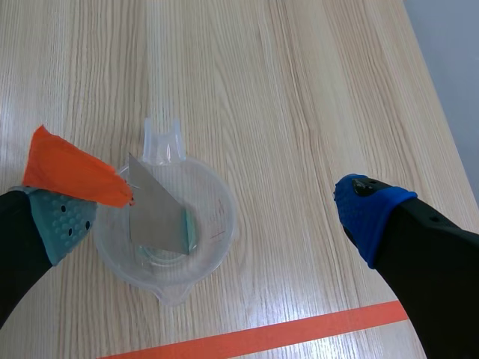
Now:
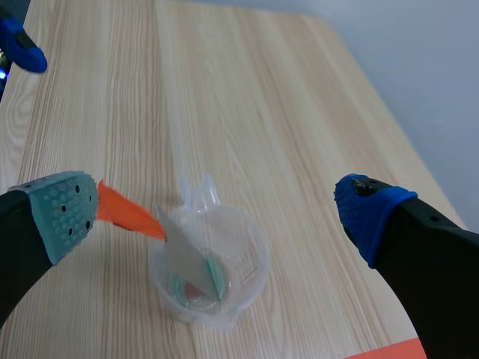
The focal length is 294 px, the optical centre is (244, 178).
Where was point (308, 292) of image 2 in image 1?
[285, 249]
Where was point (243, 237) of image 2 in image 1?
[221, 186]
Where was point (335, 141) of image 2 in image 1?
[345, 79]
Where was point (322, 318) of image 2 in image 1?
[295, 277]
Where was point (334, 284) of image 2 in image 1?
[314, 243]
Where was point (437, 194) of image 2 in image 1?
[450, 152]
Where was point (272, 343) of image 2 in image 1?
[238, 298]
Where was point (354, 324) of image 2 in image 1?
[327, 285]
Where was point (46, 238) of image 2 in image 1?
on the gripper
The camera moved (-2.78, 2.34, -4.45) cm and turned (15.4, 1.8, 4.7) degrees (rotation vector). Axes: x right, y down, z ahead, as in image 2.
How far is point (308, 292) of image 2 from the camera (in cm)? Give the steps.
Match in image 1: (285, 249)
Lens distortion: small
Corrected for the turn = (285, 249) rotated by (-15.4, -1.8, -4.7) degrees = (289, 336)
Shift in y = 336 − 292 = 44 px
Pixels from centre = 336 − 178 = 158 px
Depth = (focal length × move down − pixels from centre × move ahead) / shift = (294 × 2.34 − 158 × (-4.45)) / 44 = (687.96 − (-703.1)) / 44 = 1391.06 / 44 = 31.6 cm
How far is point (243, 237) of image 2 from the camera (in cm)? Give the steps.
Match in image 1: (221, 186)
Lens distortion: small
Corrected for the turn = (221, 186) rotated by (-15.4, -1.8, -4.7) degrees = (214, 270)
Shift in y = 270 − 237 = 33 px
Pixels from centre = 270 − 178 = 92 px
Depth = (focal length × move down − pixels from centre × move ahead) / shift = (294 × 2.34 − 92 × (-4.45)) / 33 = (687.96 − (-409.4)) / 33 = 1097.36 / 33 = 33.3 cm
